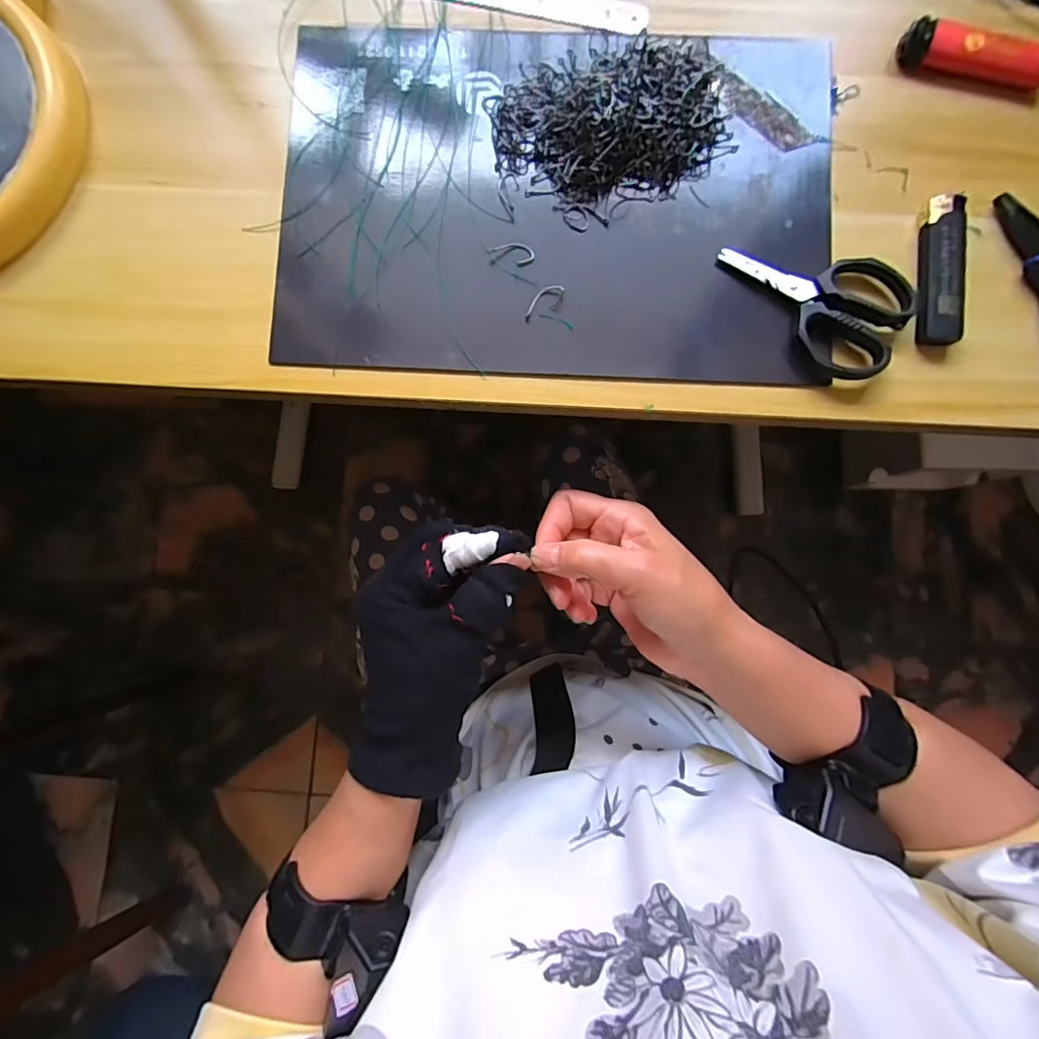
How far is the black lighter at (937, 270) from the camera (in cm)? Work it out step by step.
Edges: (943, 194), (939, 347)
True size ≈ 8.1 cm
Apparent size = √((943 − 939)² + (347 − 194)²) = 153 px
Focal length ≈ 490 px
Distance from the camera = focal length × true size / apparent size = 490 × 8.1 / 153 = 25.9 cm
